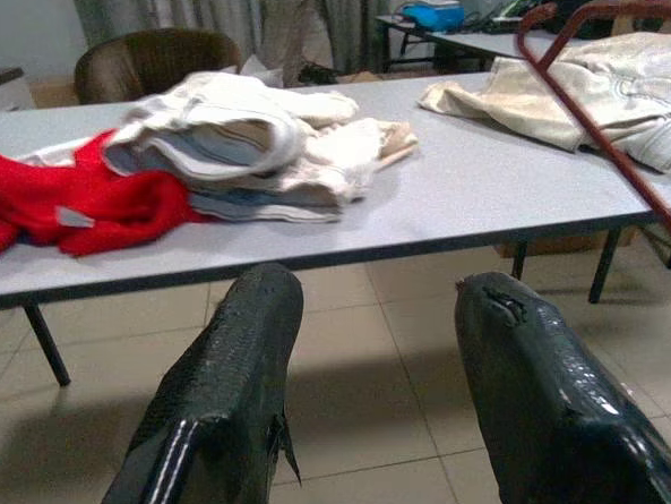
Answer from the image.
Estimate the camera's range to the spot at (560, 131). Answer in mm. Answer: Depth: 606 mm.
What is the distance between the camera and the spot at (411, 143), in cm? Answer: The camera is 58.5 cm from the spot at (411, 143).
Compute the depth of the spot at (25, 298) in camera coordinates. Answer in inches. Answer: The camera is 14.7 in from the spot at (25, 298).
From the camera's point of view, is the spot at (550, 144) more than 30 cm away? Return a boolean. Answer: true
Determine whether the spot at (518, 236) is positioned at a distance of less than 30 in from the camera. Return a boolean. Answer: true
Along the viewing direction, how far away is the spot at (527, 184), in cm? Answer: Maybe 50.5 cm.
